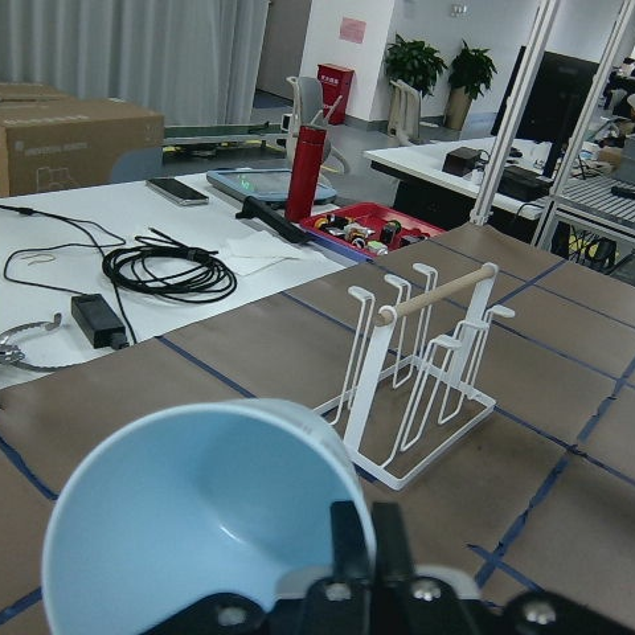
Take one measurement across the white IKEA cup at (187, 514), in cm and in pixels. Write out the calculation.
Actual span ≈ 8.1 cm
Edge pixels: (45, 539), (358, 485)
Span in pixels = √((358 - 45)² + (539 - 485)²) = 318 px
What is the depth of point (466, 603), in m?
0.113
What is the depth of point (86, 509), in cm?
16.6
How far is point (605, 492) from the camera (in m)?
0.681
